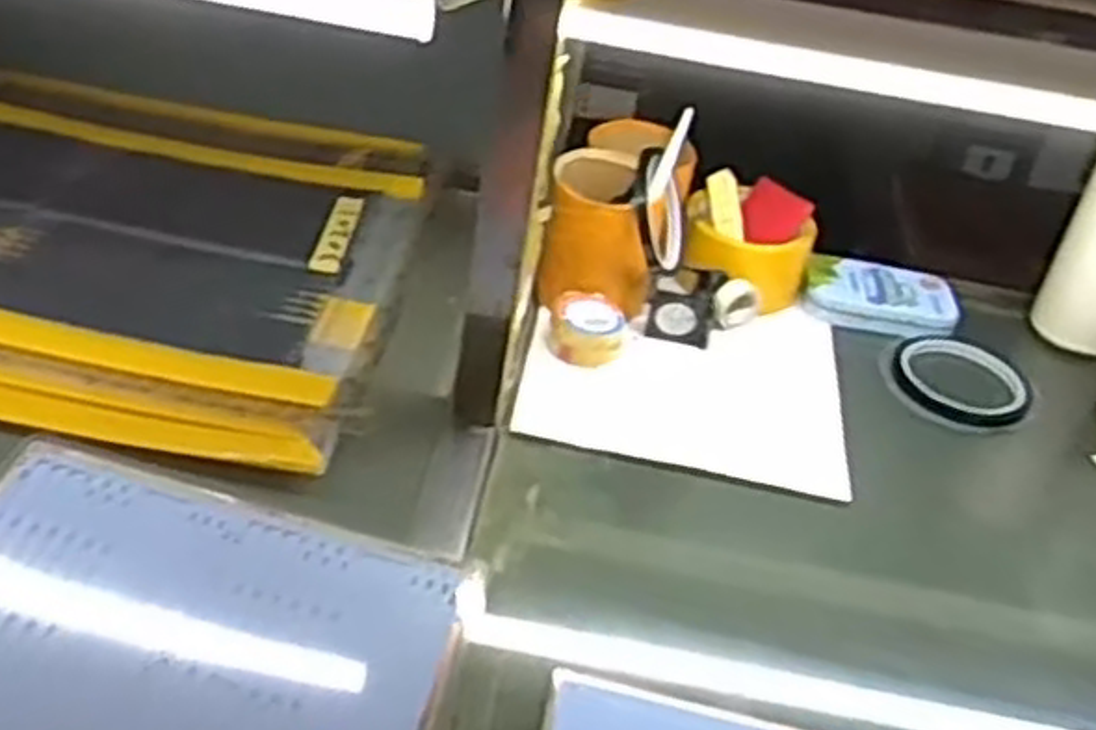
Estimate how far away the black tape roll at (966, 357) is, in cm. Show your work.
Edge pixels: (893, 352), (1027, 412)
Actual size ≈ 10.4 cm
Apparent size = √((1027 - 893)² + (412 - 352)²) = 147 px
Focal length ≈ 1210 px
Distance from the camera = focal length · actual size / apparent size = 1210 · 10.4 / 147 = 85.6 cm
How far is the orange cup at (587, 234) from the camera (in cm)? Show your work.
Edge pixels: (629, 155), (629, 319)
Actual size ≈ 11.9 cm
Apparent size = 319 - 155 = 164 px
Distance from the camera = focal length · actual size / apparent size = 1210 · 11.9 / 164 = 87.8 cm
